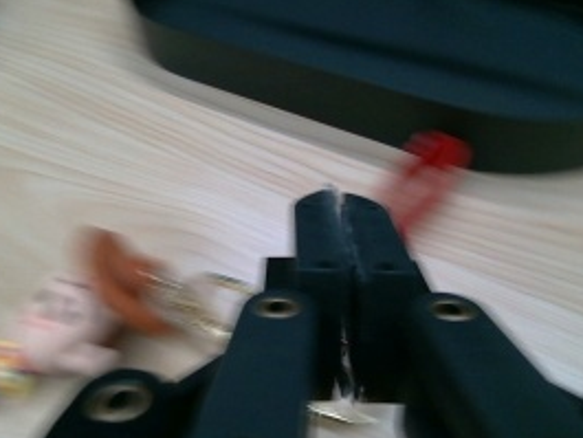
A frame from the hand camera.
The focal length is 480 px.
(1) Depth of pixel (357, 45) from the viewer? (Unit: cm) Return JSON.
Solution: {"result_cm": 25.5}
(2) Which object, pixel (504, 282) or pixel (518, 185), has more distance to the camera? Return JSON.
Solution: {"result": "pixel (518, 185)"}
(3) pixel (467, 276) further than 37 centimetres from cam
Return JSON.
Solution: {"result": false}
(4) Distance of pixel (500, 177) from the lens? (Unit: cm) Return JSON.
Solution: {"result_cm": 19.1}
(5) distance from camera to pixel (515, 119)? (Unit: cm) Return JSON.
Solution: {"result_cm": 17.0}
